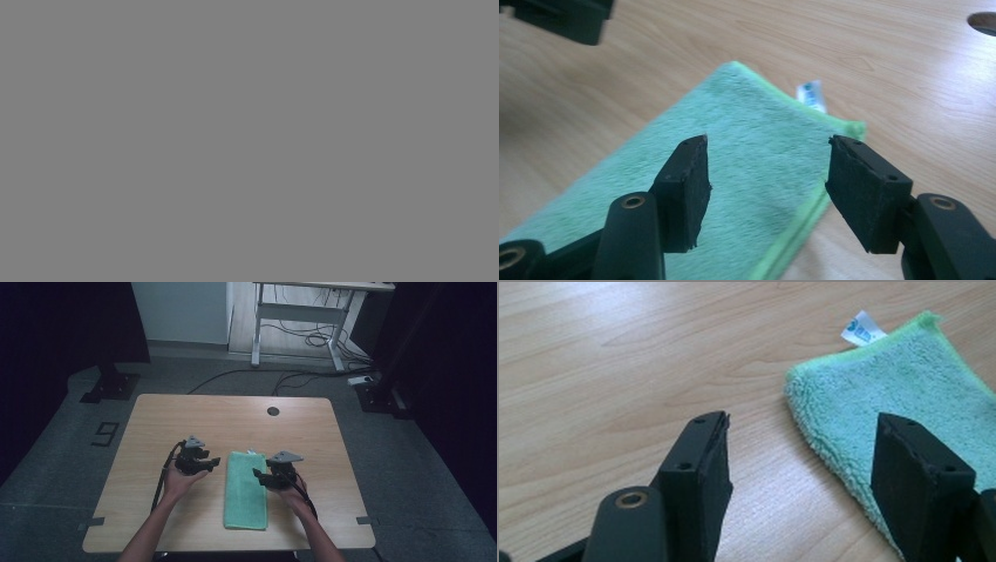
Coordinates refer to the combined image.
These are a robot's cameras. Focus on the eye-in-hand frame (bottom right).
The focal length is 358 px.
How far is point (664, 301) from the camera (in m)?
0.228
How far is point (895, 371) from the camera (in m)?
0.213
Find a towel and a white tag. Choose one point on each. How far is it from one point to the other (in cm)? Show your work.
Towel: pixel (957, 414), depth: about 20.7 cm
White tag: pixel (863, 329), depth: about 22.3 cm
Gap across the image: about 7.5 cm
Depth gap = 22.3 - 20.7 = 1.6 cm
Straight-line distance = sqrt(gap across the image^2 + depth gap^2) = sqrt(7.5^2 + 1.6^2) = 7.7 cm
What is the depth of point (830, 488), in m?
0.178
